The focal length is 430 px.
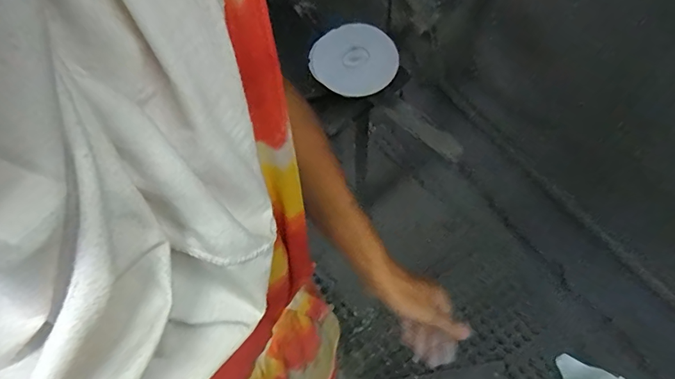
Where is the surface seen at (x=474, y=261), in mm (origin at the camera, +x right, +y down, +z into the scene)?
(502, 265, 1582)

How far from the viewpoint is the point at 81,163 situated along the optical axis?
0.145 m

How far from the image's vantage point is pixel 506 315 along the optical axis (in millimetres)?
1435

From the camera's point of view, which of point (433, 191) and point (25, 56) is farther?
point (433, 191)

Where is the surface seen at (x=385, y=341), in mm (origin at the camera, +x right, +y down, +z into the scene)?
(146, 466, 1321)

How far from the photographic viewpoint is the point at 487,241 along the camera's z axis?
61.97 inches

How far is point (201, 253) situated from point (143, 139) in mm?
66

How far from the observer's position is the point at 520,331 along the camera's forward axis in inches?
53.57

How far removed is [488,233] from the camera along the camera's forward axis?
61.91 inches

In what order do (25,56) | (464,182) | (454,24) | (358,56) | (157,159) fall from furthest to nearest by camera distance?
(464,182) → (454,24) → (358,56) → (157,159) → (25,56)

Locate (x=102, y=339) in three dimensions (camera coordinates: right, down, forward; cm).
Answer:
(-10.9, 7.0, 20.0)

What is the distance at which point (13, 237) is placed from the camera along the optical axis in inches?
5.35

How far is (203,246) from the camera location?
0.692ft

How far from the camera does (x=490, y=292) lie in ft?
4.986

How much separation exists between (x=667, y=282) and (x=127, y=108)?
4.238 ft

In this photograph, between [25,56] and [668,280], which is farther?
[668,280]

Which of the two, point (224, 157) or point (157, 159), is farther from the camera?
point (224, 157)

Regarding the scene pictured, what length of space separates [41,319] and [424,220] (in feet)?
5.353

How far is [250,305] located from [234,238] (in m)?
0.062

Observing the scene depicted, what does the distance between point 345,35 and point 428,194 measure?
0.929m

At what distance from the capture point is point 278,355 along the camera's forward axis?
0.519 metres

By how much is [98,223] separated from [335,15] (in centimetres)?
155.2

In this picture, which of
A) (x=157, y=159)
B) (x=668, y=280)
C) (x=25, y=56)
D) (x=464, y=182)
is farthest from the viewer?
(x=464, y=182)
